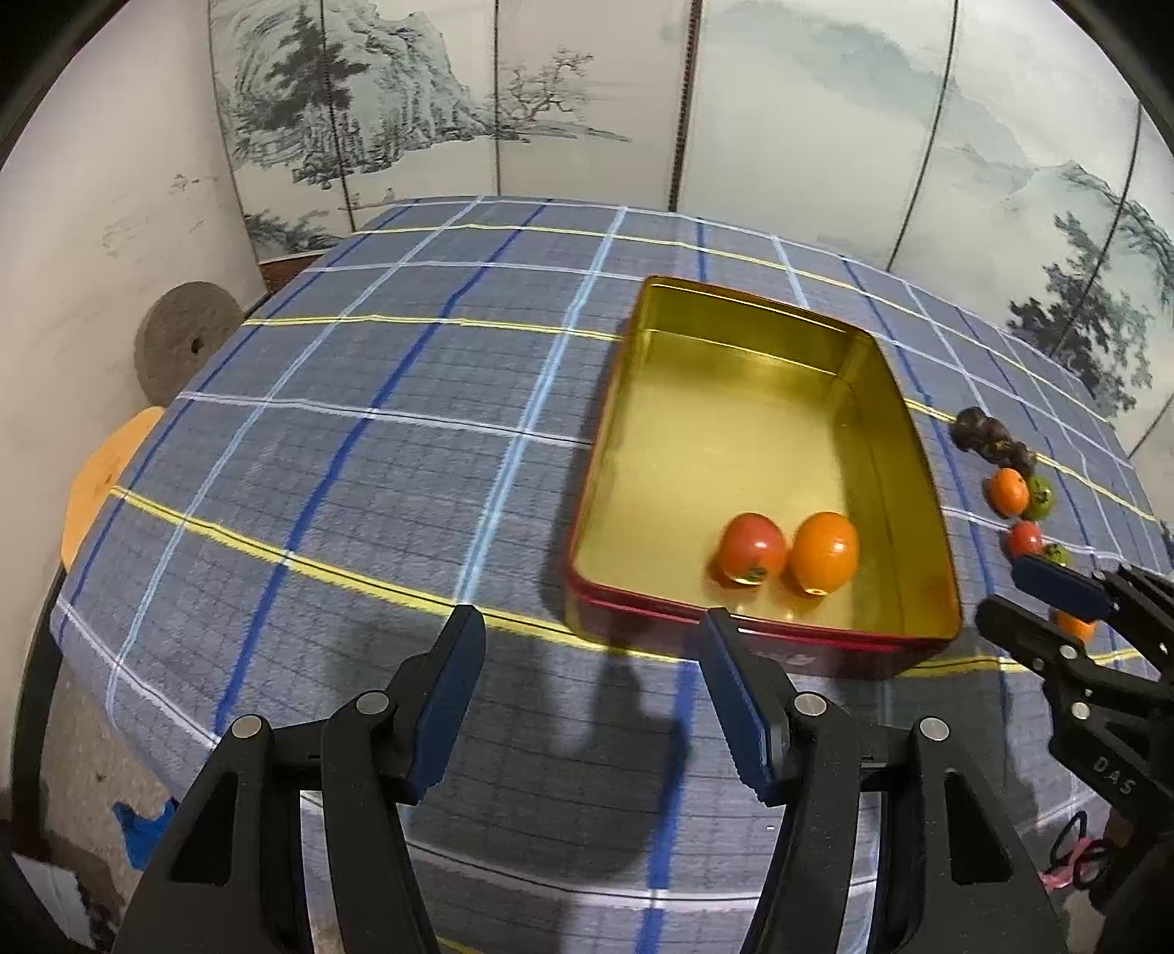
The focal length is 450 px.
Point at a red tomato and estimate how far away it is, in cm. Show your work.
Position in the image: (752, 551)
Edge pixels: (742, 584), (765, 516)
Apparent span = √((765 - 742)² + (584 - 516)²) = 72 px
Physical span ≈ 3.2 cm
Distance from the camera = focal length · physical span / apparent span = 450 · 3.2 / 72 = 20.0 cm
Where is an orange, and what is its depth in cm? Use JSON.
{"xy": [825, 555], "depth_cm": 18.1}
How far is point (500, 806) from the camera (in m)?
0.142
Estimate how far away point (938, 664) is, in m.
0.174
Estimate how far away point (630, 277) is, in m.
0.380
